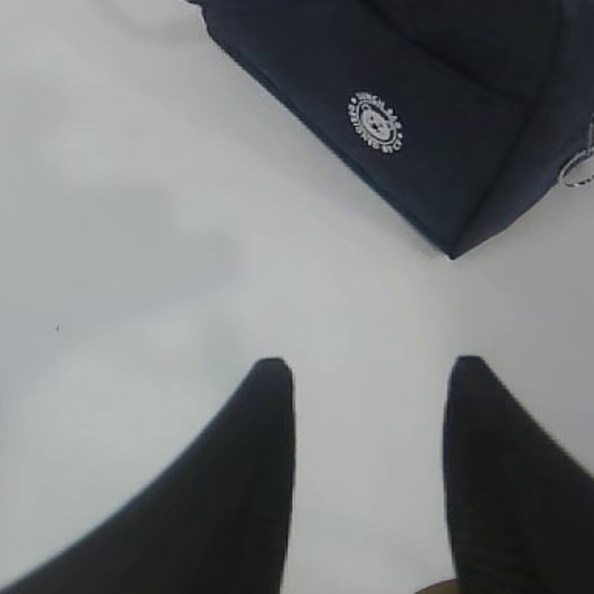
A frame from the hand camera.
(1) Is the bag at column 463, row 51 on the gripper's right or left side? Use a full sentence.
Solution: From the hand's current position, the bag at column 463, row 51 is to the right.
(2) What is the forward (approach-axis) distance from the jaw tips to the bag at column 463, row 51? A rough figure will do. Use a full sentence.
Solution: The approach-axis offset between the TCP and the bag at column 463, row 51 is 20 cm.
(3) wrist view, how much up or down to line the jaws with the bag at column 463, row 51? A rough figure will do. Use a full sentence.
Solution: From the hand camera's perspective, the bag at column 463, row 51 is offset from the gripper centerline by 3 cm up.
